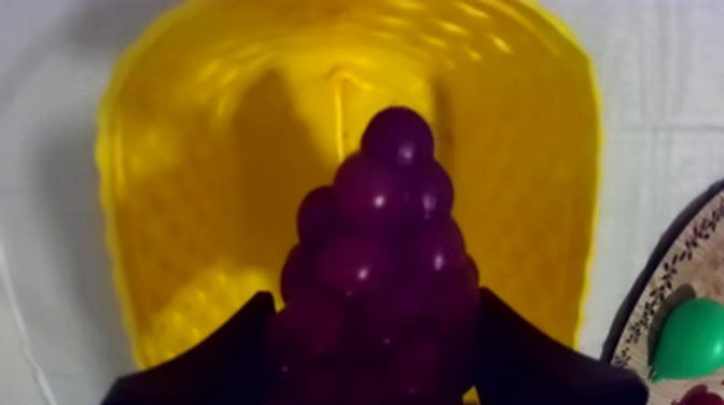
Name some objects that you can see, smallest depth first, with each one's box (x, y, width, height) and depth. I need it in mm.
- yellow plastic basket: [97, 0, 502, 367]; 221 mm
- green plastic toy: [653, 298, 71, 84]; 240 mm
- round patterned plate: [603, 182, 121, 223]; 265 mm

